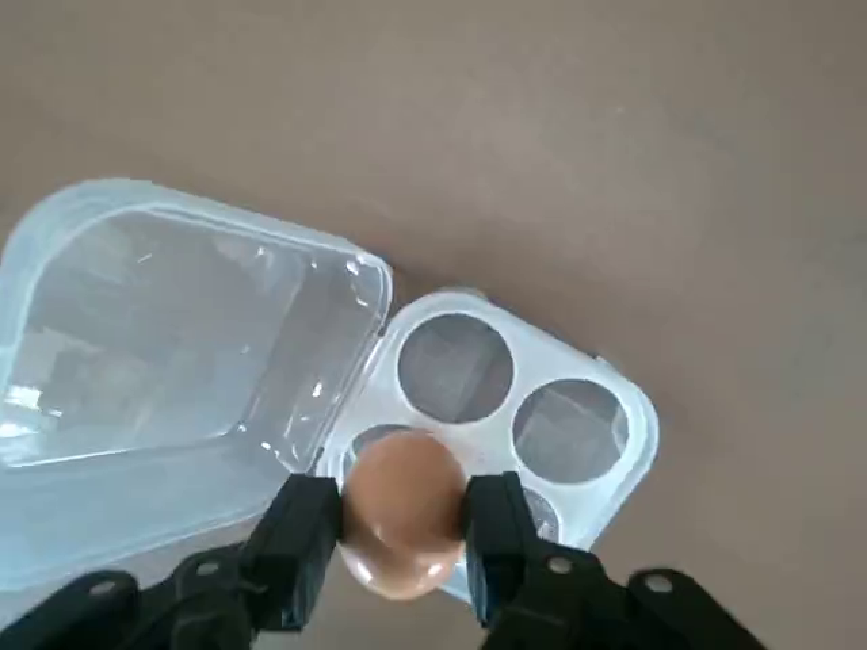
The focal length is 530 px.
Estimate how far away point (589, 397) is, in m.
0.206
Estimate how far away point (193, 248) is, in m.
0.130
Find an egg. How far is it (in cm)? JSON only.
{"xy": [400, 524], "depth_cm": 12.9}
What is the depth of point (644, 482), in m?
0.220
